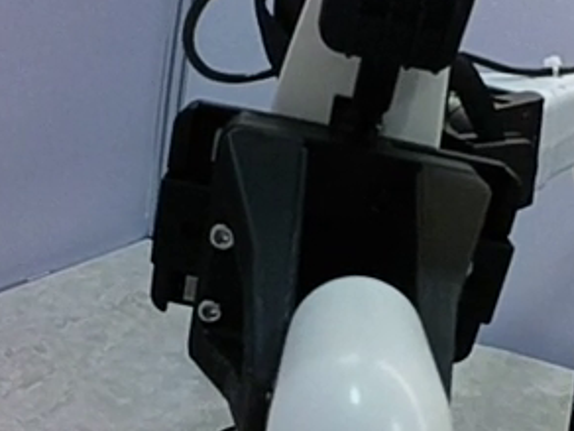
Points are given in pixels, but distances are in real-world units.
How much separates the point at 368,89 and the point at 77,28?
0.782m

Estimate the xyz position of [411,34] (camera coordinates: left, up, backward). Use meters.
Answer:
(-0.030, 0.044, -0.156)

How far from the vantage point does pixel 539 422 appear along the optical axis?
0.697 metres

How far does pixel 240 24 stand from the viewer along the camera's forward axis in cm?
102.9

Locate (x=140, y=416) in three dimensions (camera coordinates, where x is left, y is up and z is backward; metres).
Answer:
(0.145, -0.196, -0.629)

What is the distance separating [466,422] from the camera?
2.267ft

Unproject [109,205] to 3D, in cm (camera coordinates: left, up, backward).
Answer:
(27.9, 1.4, -102.8)

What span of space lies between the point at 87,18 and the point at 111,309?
39.4 centimetres

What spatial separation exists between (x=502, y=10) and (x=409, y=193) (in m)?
0.767

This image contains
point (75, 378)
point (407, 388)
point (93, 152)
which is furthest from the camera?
point (93, 152)

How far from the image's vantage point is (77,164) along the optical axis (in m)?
0.939

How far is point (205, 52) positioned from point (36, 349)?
567mm

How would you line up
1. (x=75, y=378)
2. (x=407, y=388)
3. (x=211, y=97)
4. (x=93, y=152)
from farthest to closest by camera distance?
1. (x=211, y=97)
2. (x=93, y=152)
3. (x=75, y=378)
4. (x=407, y=388)

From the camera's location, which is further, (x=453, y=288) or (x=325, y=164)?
(x=325, y=164)

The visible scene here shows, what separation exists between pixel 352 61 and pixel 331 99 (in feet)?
0.041

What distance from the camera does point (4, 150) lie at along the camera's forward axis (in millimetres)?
805

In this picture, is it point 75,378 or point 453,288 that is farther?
point 75,378

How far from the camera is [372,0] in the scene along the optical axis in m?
0.151

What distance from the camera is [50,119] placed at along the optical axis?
2.838 feet

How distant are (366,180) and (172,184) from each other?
54mm

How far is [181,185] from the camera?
18.3 cm

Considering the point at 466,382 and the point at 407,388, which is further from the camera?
the point at 466,382

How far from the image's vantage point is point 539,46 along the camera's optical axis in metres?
0.827
